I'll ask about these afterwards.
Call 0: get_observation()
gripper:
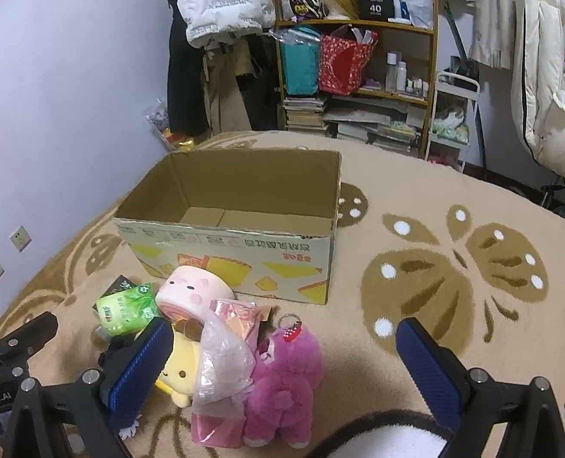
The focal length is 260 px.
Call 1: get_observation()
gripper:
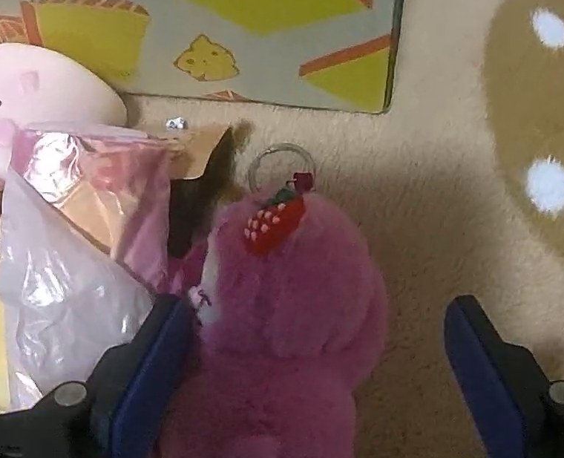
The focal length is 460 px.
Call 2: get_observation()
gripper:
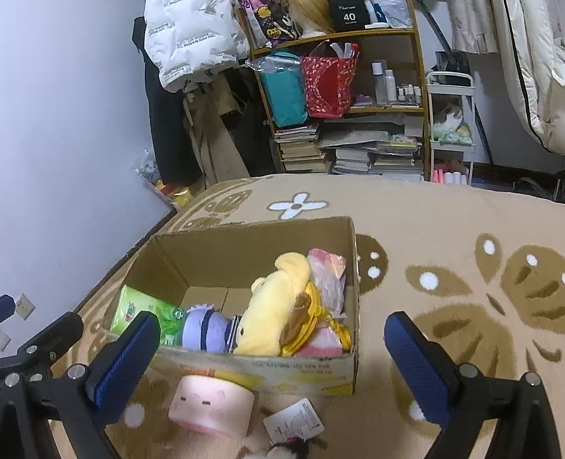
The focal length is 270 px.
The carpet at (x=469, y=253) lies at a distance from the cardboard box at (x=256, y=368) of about 12.6 inches.
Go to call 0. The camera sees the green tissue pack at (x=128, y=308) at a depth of 9.8 inches.
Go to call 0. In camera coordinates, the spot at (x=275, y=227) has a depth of 14.8 inches.
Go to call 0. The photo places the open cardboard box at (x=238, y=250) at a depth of 9.5 inches.
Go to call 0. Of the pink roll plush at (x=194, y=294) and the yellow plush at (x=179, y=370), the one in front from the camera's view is the yellow plush.
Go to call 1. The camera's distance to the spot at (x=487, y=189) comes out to 6.1 inches.
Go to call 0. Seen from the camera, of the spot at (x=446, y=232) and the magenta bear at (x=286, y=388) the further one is the spot at (x=446, y=232).
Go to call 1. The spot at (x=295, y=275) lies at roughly 4.4 inches from the camera.
